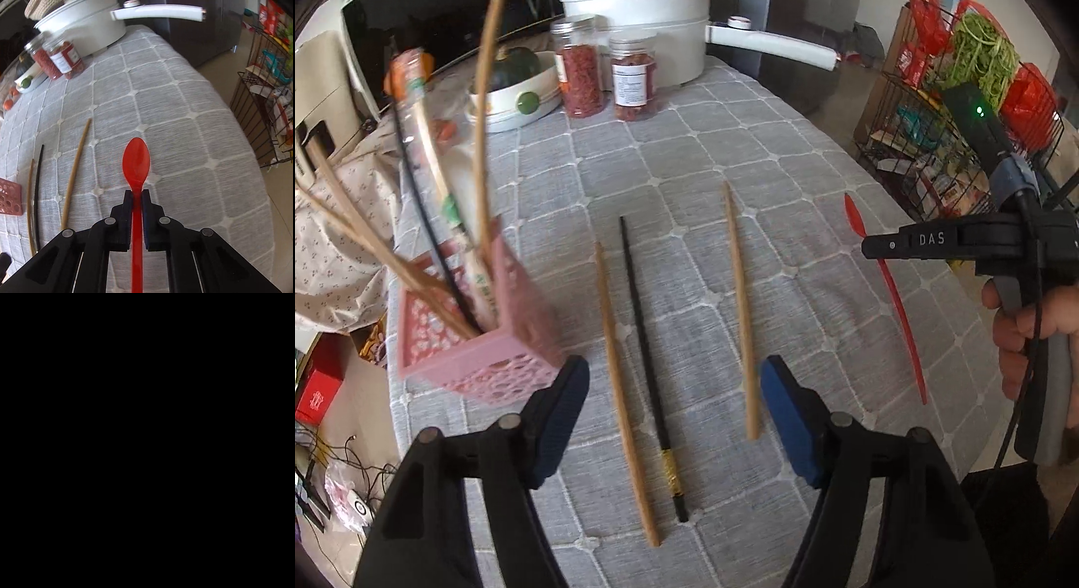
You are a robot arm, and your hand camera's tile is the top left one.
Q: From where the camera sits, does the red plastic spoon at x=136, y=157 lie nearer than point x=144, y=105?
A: Yes
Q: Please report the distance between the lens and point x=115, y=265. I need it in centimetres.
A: ~11.8 cm
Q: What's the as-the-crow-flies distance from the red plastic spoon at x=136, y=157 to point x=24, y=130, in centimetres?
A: ~30.9 cm
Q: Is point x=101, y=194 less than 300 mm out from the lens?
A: Yes
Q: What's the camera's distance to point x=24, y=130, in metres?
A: ~0.239 m
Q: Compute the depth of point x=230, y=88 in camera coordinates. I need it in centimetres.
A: ~55.0 cm
